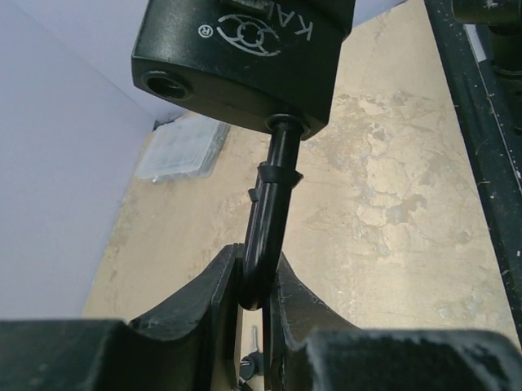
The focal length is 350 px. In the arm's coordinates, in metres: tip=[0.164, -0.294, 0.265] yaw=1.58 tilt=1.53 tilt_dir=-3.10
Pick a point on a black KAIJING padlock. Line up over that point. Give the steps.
Black KAIJING padlock: at (237, 63)
Where the gripper would land: (426, 371)
Offset right in the image ≈ 0.049 m (as if seen from straight overhead; perspective puts the point's pixel left of the landing spot)
Offset up in the image ≈ 0.004 m
Image right, in the arm's axes = (cos(yaw), sin(yaw)) = (cos(1.58), sin(1.58)) = (-0.009, 1.000)
Image up, in the arm's axes = (-sin(yaw), cos(yaw)) = (-1.000, -0.009)
Move = offset right × image right + offset up × image up = 0.049 × (-0.009, 1.000) + 0.004 × (-1.000, -0.009) = (-0.004, 0.049) m
New position = tip + move = (0.164, -0.294) + (-0.004, 0.049) = (0.160, -0.245) m
Length of the move = √((-0.004)² + 0.049²) = 0.049 m
Lined up to begin with (within 0.02 m)? 0.049 ≥ 0.02, so no
